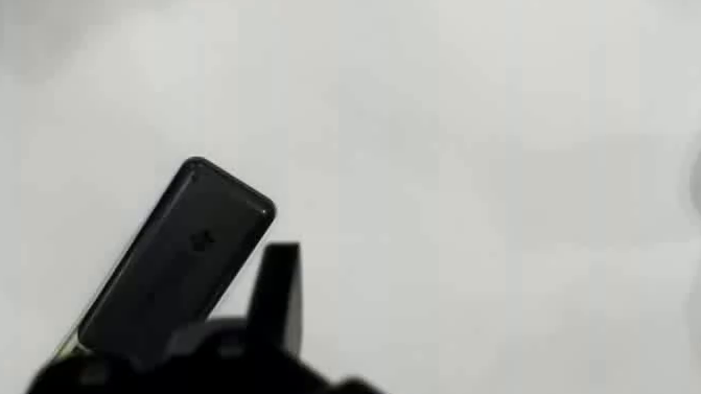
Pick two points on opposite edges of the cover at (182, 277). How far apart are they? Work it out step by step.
True size ≈ 8.3 cm
Opposite edges: (131, 243), (216, 300)
Size in pixels = √((216 − 131)² + (300 − 243)²) = 102 px
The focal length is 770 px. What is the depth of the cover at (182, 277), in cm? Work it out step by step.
Depth = focal length × true size / size in pixels = 770 × 8.3 / 102 = 62.7 cm
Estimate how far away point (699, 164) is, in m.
0.622
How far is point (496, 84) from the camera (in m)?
0.595
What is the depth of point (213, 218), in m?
0.615
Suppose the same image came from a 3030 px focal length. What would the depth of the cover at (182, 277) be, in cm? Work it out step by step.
Depth = focal length × true size / size in pixels = 3030 × 8.3 / 102 = 246.6 cm
